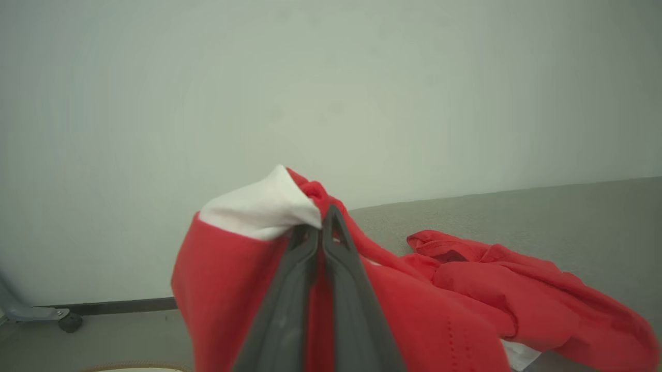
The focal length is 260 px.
closer: the point at (102, 208) or the point at (139, 281) = point at (102, 208)
the point at (135, 357) z distance from camera (centimetres) = 66.2
closest between the point at (70, 150) and the point at (491, 218) = point at (491, 218)
the point at (424, 82) camera distance (centimetres) = 53.8
